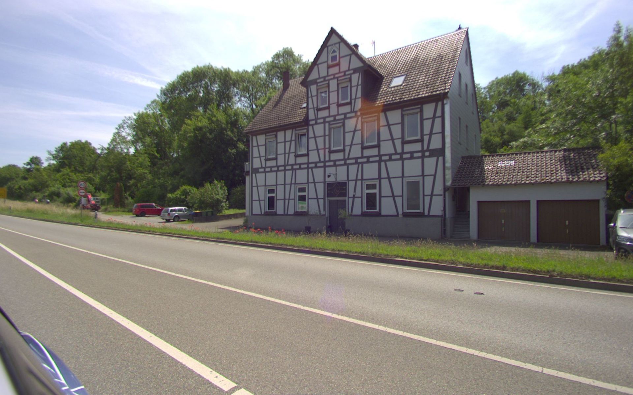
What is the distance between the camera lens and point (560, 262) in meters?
6.58

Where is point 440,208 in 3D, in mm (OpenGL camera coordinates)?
(7458, -684, -19036)

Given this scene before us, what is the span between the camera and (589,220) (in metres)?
15.5

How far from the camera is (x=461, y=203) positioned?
71.2 feet

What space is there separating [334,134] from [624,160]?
16.4 meters

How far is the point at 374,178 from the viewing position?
2151 centimetres

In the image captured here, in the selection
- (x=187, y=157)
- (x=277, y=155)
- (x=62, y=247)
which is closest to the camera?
(x=62, y=247)

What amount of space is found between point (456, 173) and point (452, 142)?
1.82 meters

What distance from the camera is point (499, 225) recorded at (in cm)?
1769

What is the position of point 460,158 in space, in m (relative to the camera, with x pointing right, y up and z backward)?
(9.62, 2.36, -21.29)

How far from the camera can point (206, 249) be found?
11378 mm

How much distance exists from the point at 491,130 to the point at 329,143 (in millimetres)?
40077

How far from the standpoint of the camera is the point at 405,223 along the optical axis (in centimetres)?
2009

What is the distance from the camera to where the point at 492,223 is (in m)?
17.9

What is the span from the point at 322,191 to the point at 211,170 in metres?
32.7

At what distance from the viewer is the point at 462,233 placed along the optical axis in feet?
61.2

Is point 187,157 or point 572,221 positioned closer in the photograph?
point 572,221

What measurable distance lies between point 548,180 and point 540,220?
6.58 feet

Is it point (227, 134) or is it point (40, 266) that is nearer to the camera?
point (40, 266)

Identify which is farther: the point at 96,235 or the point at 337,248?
the point at 96,235

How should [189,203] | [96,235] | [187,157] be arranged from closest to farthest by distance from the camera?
[96,235] → [189,203] → [187,157]

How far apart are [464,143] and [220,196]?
24729 mm

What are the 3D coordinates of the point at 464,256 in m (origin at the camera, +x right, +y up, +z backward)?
(3.59, -1.38, -7.72)
